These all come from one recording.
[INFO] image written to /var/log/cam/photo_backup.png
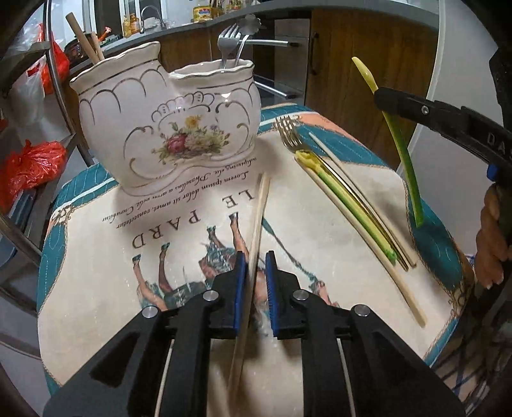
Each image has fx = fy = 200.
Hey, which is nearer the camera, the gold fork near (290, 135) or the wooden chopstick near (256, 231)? the wooden chopstick
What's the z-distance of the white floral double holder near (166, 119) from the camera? 13.1 cm
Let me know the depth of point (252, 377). 8.1 cm
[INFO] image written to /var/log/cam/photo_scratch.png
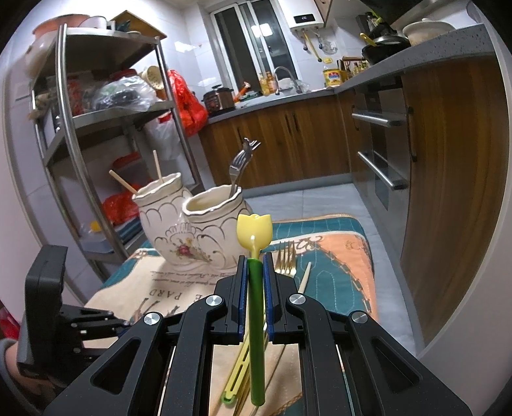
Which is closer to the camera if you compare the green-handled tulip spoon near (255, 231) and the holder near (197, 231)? the green-handled tulip spoon
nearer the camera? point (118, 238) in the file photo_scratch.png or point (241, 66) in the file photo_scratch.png point (118, 238) in the file photo_scratch.png
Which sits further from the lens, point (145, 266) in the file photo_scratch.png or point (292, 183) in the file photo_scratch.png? point (292, 183) in the file photo_scratch.png
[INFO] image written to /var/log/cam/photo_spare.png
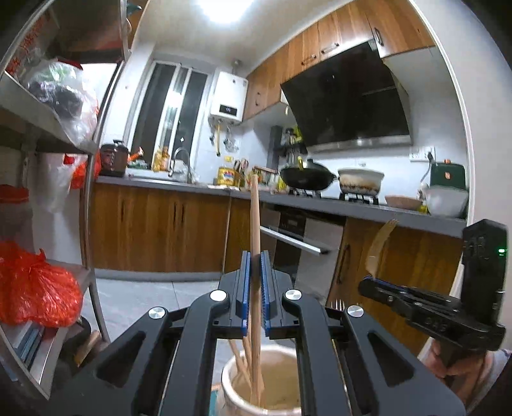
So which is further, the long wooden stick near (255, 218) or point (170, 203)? point (170, 203)
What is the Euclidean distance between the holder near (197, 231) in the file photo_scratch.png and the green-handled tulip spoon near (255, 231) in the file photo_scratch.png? 11.8 cm
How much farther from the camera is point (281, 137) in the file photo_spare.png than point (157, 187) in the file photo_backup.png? 163.1 cm
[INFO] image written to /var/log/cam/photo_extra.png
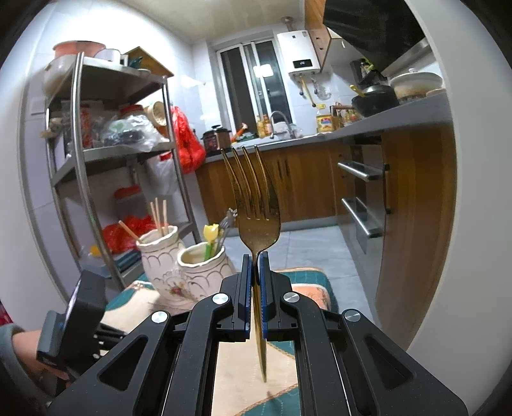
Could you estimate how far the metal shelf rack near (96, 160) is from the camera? 46.0 cm
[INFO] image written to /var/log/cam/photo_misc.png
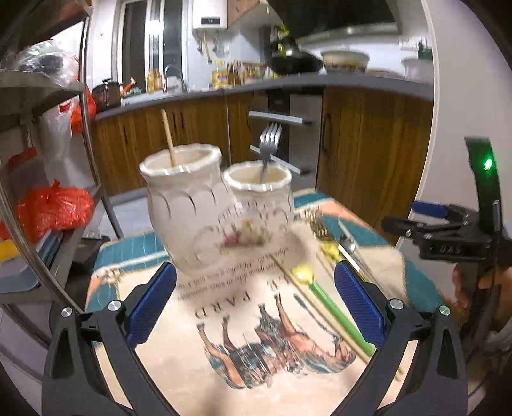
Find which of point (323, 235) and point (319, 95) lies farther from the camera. point (319, 95)
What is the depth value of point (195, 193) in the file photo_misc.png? 16.7 cm
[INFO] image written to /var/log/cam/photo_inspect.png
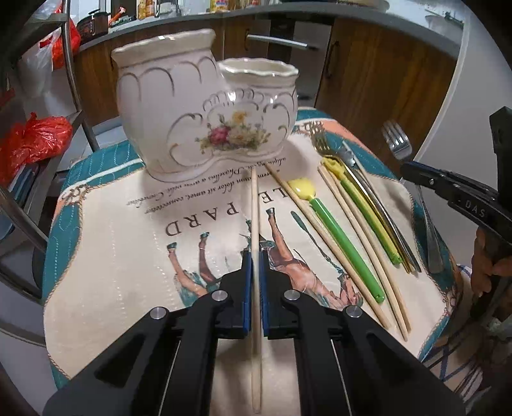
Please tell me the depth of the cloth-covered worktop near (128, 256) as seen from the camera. 12.7 cm
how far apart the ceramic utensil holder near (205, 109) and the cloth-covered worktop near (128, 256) 12.7 cm
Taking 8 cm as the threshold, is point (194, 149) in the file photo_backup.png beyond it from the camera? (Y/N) Y
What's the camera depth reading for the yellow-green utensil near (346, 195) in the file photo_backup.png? 15.7 cm
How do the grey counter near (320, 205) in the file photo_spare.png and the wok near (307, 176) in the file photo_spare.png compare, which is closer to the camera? the grey counter
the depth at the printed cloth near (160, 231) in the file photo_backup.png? 14.5 cm
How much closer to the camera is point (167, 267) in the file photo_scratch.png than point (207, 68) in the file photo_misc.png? 129.2 cm
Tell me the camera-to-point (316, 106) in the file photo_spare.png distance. 118.3 cm
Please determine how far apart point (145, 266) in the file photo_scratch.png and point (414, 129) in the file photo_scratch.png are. 68.0 cm
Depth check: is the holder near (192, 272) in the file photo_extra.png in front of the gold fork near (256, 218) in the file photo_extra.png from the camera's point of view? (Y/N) N
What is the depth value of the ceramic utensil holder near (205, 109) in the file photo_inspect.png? 13.0 cm
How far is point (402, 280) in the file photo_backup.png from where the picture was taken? 11.0 cm
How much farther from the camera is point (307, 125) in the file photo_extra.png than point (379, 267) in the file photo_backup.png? 176.4 cm
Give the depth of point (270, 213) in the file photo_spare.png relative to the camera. 105.2 cm
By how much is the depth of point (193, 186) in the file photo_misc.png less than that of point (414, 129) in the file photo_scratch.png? 20.0 cm
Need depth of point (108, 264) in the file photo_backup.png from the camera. 12.4 cm
